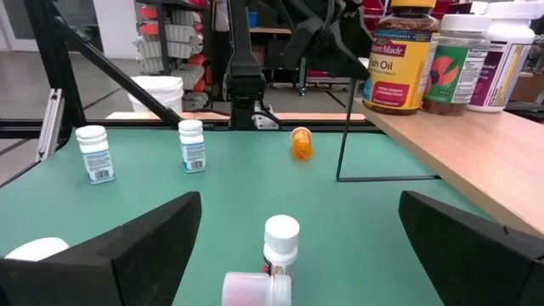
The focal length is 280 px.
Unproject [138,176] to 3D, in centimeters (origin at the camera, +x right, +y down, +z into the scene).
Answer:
(-22.8, 3.7, 46.1)

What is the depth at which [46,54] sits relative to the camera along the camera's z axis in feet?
1.687

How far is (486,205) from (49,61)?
697mm

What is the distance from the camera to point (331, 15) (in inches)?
12.43

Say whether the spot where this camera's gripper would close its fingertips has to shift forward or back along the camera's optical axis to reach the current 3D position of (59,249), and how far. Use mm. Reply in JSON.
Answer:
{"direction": "forward", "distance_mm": 102}

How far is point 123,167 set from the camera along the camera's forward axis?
0.484 meters

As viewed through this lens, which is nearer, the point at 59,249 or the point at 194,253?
the point at 59,249

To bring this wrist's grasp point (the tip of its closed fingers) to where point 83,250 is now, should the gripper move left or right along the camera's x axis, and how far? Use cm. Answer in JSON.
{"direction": "left", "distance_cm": 5.3}

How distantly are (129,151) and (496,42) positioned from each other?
1.980 feet

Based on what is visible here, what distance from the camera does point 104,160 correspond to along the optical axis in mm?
426

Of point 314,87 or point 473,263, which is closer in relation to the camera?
point 473,263

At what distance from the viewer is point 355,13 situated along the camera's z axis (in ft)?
1.246

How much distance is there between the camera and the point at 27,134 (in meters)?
0.579

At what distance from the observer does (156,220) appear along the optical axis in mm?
78

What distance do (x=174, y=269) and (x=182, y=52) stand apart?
272.3cm

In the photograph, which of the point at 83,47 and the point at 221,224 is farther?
the point at 83,47

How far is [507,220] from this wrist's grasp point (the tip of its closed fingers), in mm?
157

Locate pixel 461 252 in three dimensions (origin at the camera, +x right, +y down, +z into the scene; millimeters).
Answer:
(52, 27, 75)

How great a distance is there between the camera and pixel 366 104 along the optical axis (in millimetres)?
353

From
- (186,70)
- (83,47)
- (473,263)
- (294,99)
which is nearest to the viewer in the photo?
(473,263)

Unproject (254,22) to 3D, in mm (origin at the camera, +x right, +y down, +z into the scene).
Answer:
(-250, -1769, 3671)

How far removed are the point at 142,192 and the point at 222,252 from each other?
18.0 cm

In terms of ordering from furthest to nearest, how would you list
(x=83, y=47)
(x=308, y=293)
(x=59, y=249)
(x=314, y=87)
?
(x=314, y=87) → (x=83, y=47) → (x=308, y=293) → (x=59, y=249)

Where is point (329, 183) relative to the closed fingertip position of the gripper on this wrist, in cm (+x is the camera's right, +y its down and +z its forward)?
(8.5, 3.0, 35.9)

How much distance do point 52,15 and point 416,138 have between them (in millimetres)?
630

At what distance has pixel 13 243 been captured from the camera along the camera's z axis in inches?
12.68

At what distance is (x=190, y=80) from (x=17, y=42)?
3.863m
